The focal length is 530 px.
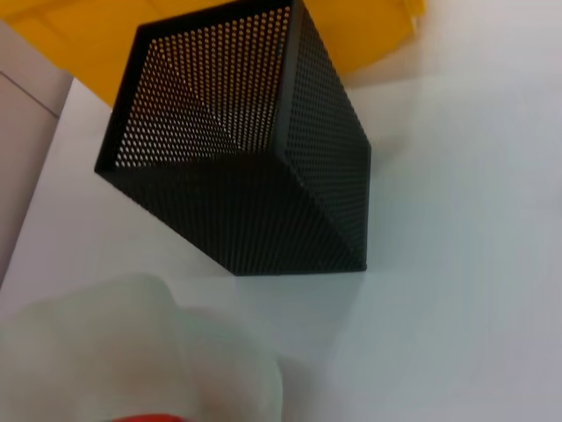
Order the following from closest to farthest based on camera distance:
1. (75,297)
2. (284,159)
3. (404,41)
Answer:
(284,159), (75,297), (404,41)

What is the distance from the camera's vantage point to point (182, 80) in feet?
0.800

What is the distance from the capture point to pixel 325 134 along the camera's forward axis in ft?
0.685

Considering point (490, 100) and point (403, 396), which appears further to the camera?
point (490, 100)

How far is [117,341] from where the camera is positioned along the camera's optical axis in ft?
0.802

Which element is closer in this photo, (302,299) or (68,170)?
(302,299)

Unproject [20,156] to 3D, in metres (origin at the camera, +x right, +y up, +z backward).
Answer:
(-0.182, 0.041, -0.387)

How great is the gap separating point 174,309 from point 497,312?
0.135 metres

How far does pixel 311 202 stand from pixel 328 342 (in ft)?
0.266

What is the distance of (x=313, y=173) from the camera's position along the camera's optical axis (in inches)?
7.56

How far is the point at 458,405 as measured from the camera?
21.0 centimetres

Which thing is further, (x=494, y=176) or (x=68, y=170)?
(x=68, y=170)

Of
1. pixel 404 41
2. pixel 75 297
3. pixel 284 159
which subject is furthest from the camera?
pixel 404 41

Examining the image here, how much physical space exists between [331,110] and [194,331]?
0.365 ft

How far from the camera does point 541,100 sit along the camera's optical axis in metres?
0.253

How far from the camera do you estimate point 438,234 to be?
0.245 meters

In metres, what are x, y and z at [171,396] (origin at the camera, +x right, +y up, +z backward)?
(-0.048, -0.085, -0.249)

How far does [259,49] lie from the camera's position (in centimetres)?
22.3

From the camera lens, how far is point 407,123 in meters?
0.279

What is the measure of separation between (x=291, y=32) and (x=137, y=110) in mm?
71

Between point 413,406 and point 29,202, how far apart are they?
0.303 m

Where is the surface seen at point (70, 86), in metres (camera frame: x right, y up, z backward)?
(-0.164, 0.102, -0.433)

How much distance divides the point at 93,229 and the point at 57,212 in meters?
0.040
